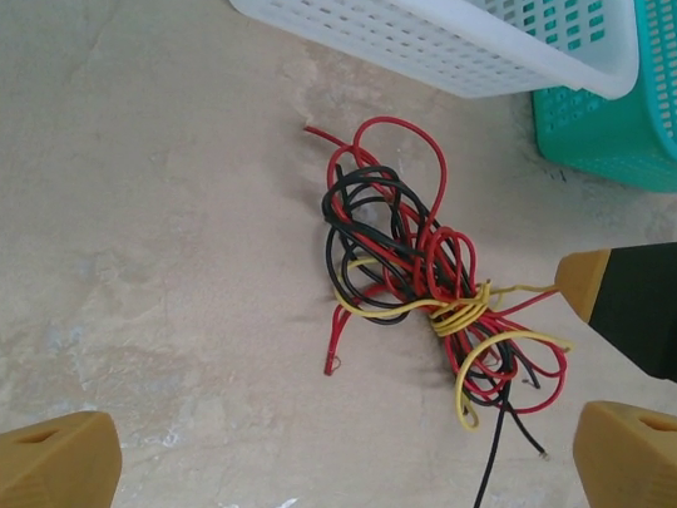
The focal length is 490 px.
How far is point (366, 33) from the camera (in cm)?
26.1
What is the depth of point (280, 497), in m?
0.241
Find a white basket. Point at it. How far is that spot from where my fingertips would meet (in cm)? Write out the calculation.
Where the fingertips would meet: at (341, 427), depth ≈ 9.4 cm
White basket: at (472, 23), depth ≈ 21.4 cm
Ahead = object depth − fingertip depth = 21.4 − 9.4 = 12.0 cm
Right of the fingertips ≈ 5.9 cm
Down from the fingertips ≈ -13.4 cm
Total distance = √(ahead² + right² + down²) = √(12.0² + 5.9² + (-13.4)²) = 18.9 cm
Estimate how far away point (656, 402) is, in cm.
44.6
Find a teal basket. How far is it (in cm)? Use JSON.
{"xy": [608, 139], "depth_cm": 34.0}
